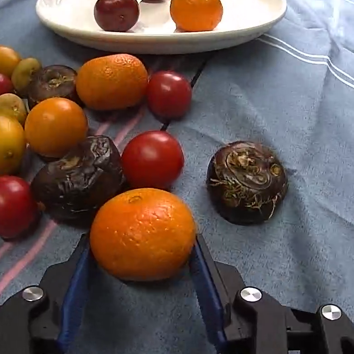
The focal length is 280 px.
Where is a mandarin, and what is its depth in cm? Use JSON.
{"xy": [142, 233], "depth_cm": 9.8}
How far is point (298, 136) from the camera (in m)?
0.160
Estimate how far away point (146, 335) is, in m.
0.104
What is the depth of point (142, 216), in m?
0.101
